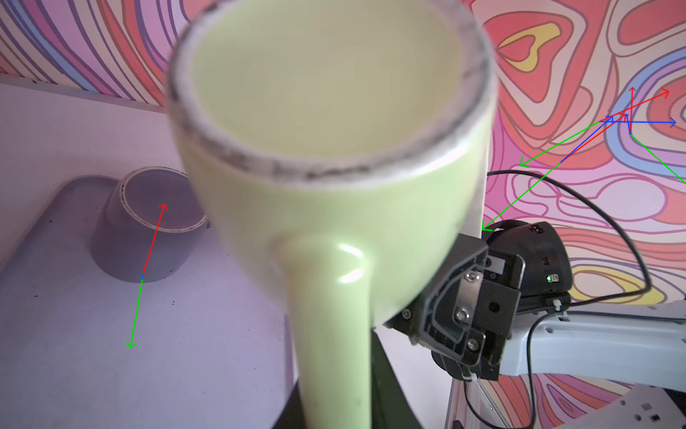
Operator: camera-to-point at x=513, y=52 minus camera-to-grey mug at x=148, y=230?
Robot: 34.1 centimetres
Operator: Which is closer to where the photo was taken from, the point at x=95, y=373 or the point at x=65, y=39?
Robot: the point at x=95, y=373
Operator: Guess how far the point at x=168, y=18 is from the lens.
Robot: 34.2 centimetres
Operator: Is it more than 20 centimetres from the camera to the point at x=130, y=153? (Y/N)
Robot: Y
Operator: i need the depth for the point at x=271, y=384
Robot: 28.9 centimetres
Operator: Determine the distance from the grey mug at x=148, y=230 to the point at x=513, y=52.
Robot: 74.2 centimetres
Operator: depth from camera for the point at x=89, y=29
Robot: 30.4 centimetres
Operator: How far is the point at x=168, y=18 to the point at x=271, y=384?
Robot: 48.4 centimetres
